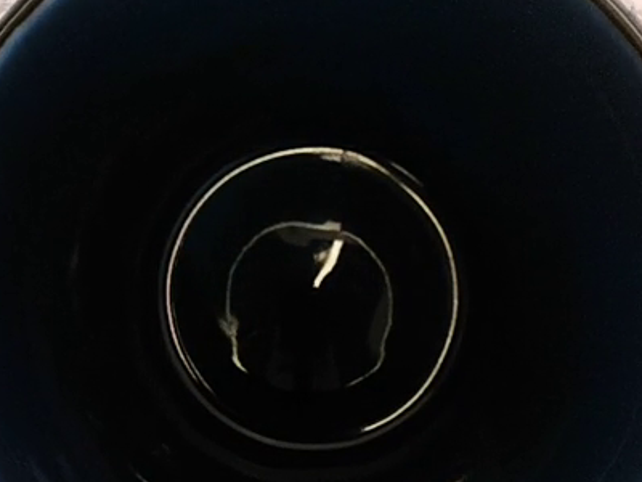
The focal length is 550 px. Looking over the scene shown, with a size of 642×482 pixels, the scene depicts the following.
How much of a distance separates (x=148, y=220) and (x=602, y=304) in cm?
8.1

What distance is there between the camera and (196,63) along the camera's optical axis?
0.079 meters

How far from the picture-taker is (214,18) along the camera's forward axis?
0.072m

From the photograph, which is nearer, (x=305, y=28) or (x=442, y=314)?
(x=305, y=28)

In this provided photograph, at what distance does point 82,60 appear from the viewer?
0.206 ft

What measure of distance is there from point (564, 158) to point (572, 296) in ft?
0.071

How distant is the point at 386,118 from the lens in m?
0.104

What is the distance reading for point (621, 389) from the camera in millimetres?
64

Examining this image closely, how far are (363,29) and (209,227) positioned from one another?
0.060 metres

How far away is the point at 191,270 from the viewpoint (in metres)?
0.121

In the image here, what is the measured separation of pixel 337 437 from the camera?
4.75 inches

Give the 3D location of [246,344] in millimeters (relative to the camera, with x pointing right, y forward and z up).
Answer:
(-17, 123, -23)

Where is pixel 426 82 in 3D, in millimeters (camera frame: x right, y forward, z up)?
(17, 88, 26)

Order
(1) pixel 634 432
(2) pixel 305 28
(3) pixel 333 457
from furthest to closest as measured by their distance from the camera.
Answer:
(3) pixel 333 457
(2) pixel 305 28
(1) pixel 634 432

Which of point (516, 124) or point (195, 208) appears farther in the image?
point (195, 208)

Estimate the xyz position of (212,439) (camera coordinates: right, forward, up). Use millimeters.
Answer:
(-22, 106, -40)

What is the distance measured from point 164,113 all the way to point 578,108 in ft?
0.204

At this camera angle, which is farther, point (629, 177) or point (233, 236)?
point (233, 236)

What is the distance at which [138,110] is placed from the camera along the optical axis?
79mm

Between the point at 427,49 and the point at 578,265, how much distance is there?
0.130ft

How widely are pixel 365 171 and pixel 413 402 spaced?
53 mm

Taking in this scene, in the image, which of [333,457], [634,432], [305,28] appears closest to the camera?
[634,432]

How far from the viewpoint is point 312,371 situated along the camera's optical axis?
123 mm
